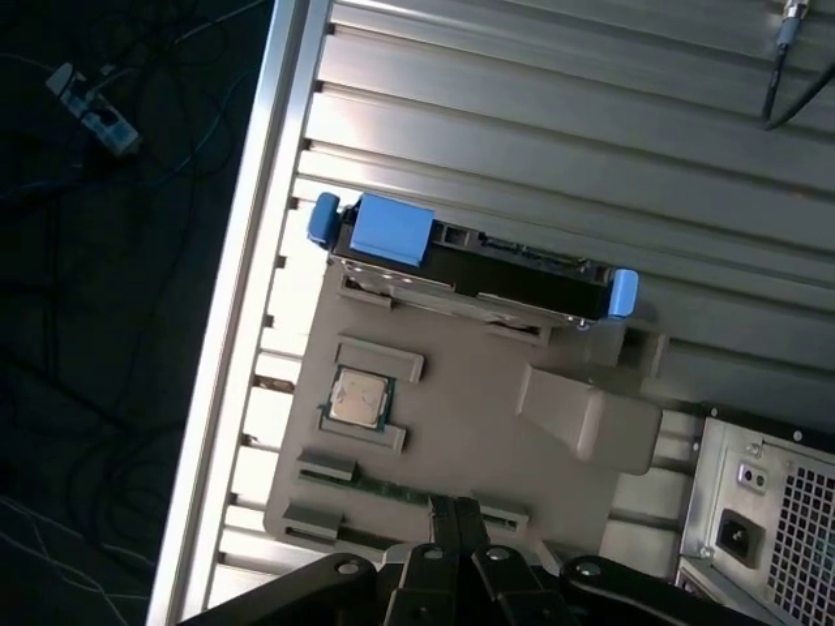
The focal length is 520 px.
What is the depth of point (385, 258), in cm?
18.2
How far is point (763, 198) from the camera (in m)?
0.35
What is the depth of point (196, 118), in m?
1.16
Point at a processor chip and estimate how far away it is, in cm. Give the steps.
Position in the image: (358, 394)
Endpoints: (331, 391), (384, 404)
Apparent span = sqrt((384 - 331)^2 + (404 - 391)^2) = 55 px
Actual span ≈ 3.4 cm
Depth = focal length * actual span / apparent span = 520 * 3.4 / 55 = 32.1 cm
